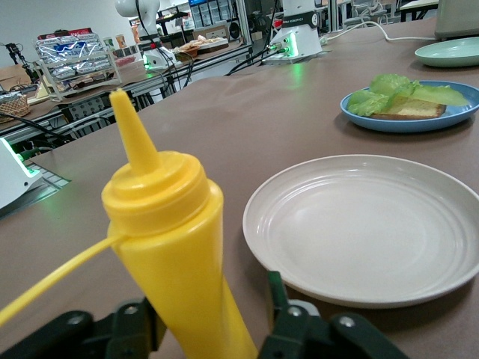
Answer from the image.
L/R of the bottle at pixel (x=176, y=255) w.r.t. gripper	left
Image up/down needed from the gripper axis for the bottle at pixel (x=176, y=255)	up
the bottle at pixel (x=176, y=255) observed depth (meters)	0.102
